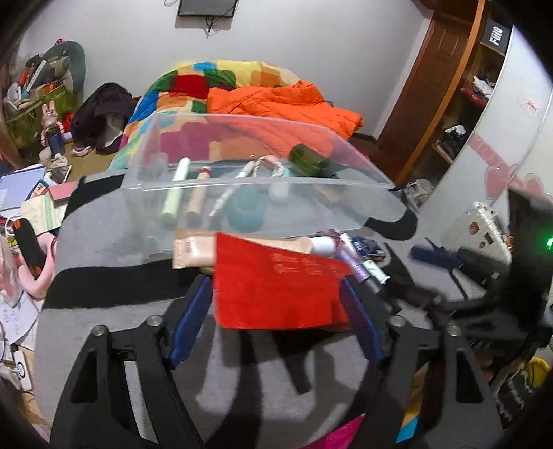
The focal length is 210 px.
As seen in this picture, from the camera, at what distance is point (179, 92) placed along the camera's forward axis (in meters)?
0.61

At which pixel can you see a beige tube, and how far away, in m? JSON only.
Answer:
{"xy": [207, 250], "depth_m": 0.152}

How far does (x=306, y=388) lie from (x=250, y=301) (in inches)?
3.45

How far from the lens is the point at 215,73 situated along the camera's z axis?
0.69m

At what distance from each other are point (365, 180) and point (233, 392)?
26.3cm

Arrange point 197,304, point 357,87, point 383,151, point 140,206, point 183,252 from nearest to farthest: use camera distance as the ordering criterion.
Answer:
1. point 197,304
2. point 140,206
3. point 183,252
4. point 357,87
5. point 383,151

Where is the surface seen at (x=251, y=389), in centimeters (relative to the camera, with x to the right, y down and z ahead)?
(-1.7, 11.1, 10.9)

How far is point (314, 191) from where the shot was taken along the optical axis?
6.98 inches

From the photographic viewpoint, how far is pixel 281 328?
98mm

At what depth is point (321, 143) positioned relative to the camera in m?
0.32

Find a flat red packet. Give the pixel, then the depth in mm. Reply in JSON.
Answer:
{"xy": [277, 290], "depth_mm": 112}

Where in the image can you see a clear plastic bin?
(242, 193)

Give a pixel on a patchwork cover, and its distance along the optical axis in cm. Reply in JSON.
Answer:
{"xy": [214, 79], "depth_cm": 67.8}

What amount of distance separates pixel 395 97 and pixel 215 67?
2162 mm

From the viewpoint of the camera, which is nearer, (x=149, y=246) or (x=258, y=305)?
(x=258, y=305)

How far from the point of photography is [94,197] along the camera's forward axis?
0.19 m

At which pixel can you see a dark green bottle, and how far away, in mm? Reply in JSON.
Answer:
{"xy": [308, 161], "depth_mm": 292}

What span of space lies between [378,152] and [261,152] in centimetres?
241.9

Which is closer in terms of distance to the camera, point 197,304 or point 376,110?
point 197,304

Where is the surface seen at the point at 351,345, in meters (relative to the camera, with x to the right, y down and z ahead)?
(0.061, 0.100, 0.145)

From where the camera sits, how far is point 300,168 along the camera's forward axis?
306mm

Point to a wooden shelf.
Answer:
(460, 104)

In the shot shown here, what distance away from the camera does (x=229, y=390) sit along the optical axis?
4.14 inches
